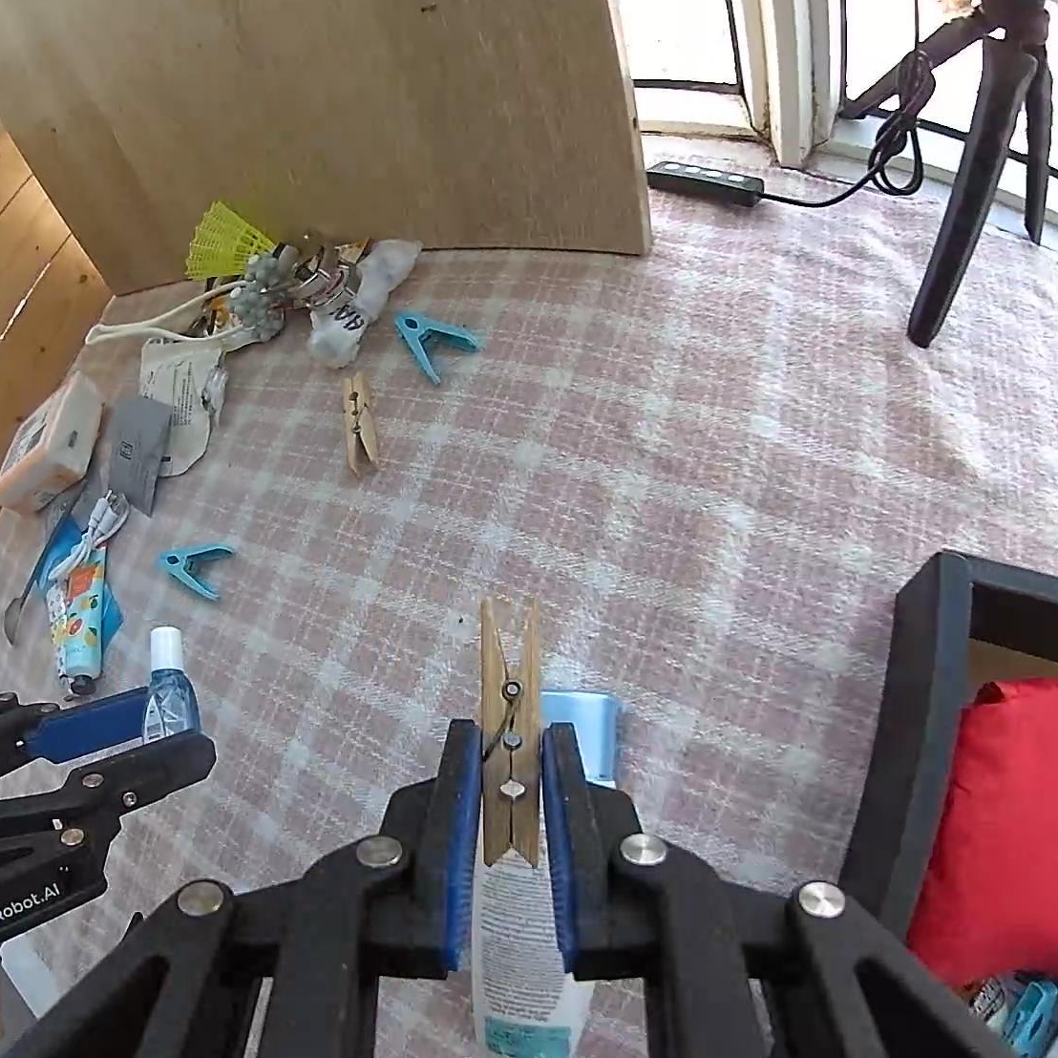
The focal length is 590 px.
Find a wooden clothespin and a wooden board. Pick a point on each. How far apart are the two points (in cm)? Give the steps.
Wooden clothespin: at (511, 691), depth ≈ 11.7 cm
Wooden board: at (442, 96), depth ≈ 18.9 cm
Difference across the image ≈ 24.0 cm
Depth difference = 18.9 − 11.7 = 7.2 cm
Total distance = √(difference across the image² + depth difference²) = √(24.0² + 7.2²) = 25.1 cm
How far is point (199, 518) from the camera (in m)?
0.296
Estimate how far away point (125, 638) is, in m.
0.293
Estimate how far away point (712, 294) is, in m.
0.237
